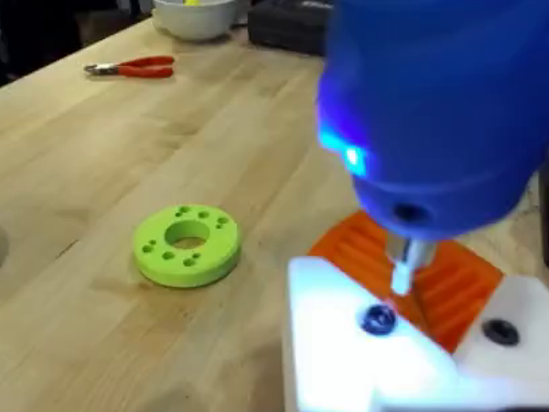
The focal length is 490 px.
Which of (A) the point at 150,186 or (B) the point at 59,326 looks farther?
(A) the point at 150,186

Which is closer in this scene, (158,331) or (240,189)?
(158,331)

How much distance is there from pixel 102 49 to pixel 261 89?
1.022ft

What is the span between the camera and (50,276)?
1.286 feet

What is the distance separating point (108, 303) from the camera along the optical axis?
37.1 centimetres

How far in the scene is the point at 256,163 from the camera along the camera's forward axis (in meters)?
0.537

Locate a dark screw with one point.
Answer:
[378,318]

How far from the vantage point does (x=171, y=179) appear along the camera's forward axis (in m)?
0.509

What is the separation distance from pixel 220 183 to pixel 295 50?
0.402 m

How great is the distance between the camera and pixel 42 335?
34.6 cm

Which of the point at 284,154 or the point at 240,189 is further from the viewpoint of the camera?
the point at 284,154

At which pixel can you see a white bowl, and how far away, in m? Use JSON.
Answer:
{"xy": [197, 8], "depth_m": 0.777}

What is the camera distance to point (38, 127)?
0.594 metres

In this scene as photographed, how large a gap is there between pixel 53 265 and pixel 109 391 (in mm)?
137

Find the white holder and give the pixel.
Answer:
(343,366)

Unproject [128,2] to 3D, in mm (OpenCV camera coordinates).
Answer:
(-791, -1104, 2628)

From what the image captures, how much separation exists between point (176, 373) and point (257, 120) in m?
0.370

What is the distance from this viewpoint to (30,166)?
0.521 metres

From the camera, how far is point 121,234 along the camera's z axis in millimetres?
435

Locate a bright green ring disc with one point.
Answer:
(186,245)

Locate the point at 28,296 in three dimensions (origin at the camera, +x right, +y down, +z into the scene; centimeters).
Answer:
(-18.9, 7.0, 37.4)
